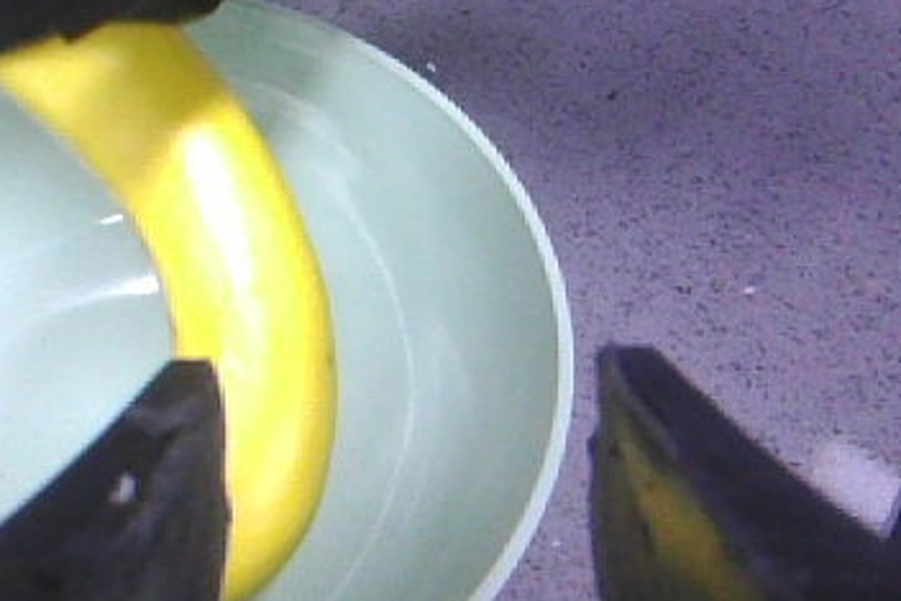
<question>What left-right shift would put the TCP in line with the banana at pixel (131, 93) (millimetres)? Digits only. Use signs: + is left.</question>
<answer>58</answer>
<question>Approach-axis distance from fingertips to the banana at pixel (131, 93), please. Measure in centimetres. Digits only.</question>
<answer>16.6</answer>
